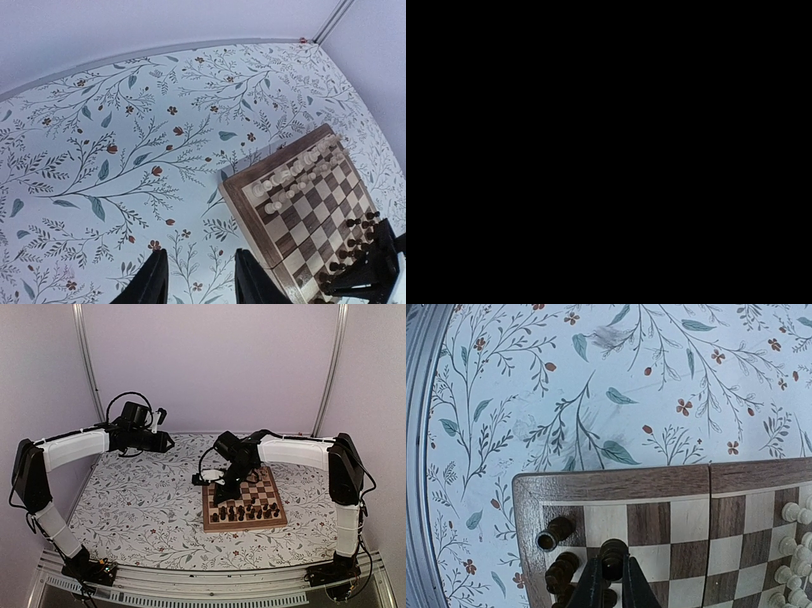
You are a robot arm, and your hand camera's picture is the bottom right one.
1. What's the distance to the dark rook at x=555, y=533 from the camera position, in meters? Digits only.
0.121
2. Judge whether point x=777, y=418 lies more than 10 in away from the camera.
No
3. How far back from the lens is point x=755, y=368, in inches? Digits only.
6.4
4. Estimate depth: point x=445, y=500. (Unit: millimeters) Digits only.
182
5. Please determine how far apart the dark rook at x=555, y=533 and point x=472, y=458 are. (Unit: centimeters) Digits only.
12.2
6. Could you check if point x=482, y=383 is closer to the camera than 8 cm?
No
